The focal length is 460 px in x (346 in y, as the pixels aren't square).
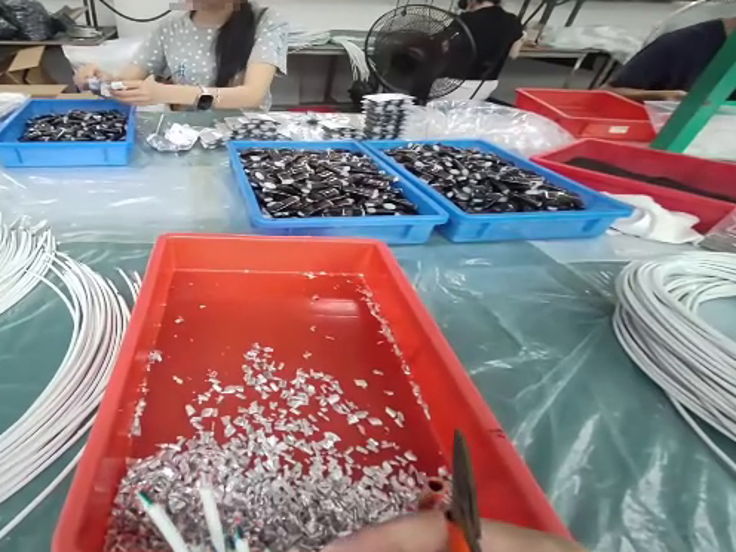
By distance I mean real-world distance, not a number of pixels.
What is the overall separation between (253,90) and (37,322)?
885mm

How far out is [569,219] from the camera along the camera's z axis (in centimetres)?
72.3

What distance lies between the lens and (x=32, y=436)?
0.929 ft

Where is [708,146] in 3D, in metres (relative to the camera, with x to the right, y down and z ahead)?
(0.660, -0.362, 1.156)

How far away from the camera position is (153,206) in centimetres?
61.3

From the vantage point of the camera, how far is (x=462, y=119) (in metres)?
0.976

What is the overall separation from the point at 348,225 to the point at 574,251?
0.321m

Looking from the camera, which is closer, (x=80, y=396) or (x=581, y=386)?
(x=80, y=396)

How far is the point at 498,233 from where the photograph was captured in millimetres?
685

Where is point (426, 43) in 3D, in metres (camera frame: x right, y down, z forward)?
(0.186, -1.007, 1.541)

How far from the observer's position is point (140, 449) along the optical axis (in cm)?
30.2

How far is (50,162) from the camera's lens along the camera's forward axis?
666 mm

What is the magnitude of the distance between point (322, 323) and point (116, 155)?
571 millimetres

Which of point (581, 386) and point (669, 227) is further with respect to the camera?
point (669, 227)

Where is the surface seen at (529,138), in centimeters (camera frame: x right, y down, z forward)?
(27.1, -32.7, 90.7)

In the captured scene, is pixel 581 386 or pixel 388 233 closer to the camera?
pixel 581 386

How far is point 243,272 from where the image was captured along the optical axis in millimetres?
519

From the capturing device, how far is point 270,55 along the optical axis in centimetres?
100.7

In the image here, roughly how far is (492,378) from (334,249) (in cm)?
21.4

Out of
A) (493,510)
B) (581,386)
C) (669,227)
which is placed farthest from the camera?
(669,227)

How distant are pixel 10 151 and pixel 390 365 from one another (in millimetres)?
742

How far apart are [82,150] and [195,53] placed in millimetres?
523

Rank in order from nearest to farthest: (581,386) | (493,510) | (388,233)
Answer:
(493,510) → (581,386) → (388,233)
